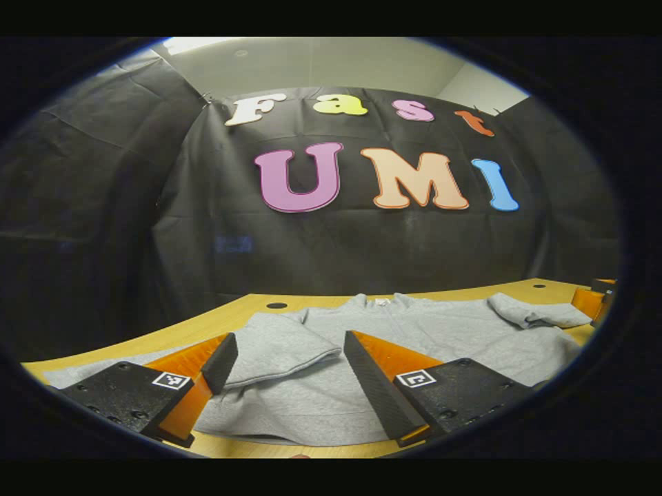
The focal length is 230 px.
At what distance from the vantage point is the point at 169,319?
2.142ft

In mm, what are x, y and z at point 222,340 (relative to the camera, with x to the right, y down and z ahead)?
(-64, 65, 111)

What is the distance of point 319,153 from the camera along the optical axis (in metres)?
0.767

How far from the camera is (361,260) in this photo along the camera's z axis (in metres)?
0.750

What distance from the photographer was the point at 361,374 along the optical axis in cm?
9.9

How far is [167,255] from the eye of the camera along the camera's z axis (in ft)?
2.202

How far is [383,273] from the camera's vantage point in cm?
73.0

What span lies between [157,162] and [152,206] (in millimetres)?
206

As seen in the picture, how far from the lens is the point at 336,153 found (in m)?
0.770

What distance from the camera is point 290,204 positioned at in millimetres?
746

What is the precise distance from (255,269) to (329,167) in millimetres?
501

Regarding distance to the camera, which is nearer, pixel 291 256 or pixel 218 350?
pixel 218 350

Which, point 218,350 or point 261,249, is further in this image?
point 261,249

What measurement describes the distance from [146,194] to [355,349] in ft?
2.937

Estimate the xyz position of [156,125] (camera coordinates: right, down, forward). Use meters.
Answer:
(-0.657, -0.587, 0.536)

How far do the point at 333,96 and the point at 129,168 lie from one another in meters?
0.935

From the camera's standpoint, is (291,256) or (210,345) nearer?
(210,345)

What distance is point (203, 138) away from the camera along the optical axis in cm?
73.3

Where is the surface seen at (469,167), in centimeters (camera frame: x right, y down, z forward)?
(57.5, -37.0, 70.7)

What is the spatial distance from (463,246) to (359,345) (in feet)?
2.330

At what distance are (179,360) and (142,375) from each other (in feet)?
0.097
